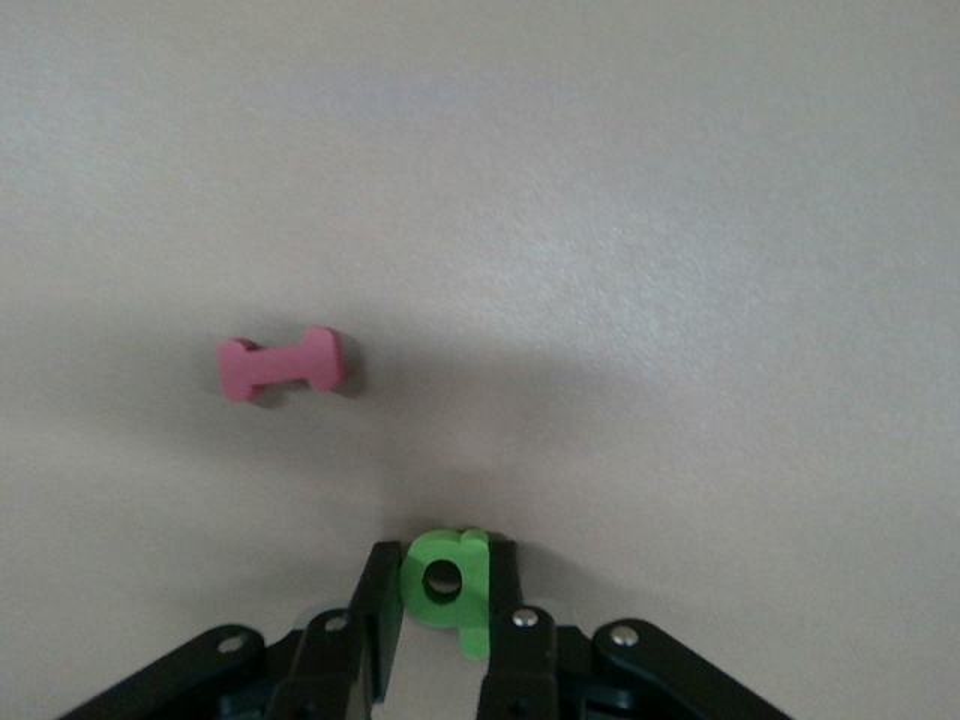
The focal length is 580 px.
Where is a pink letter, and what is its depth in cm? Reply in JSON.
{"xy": [281, 365], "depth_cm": 14.8}
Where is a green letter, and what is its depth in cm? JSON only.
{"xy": [447, 587], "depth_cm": 15.5}
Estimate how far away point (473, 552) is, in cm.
14.6
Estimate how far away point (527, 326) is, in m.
0.155
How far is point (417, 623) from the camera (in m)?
0.159
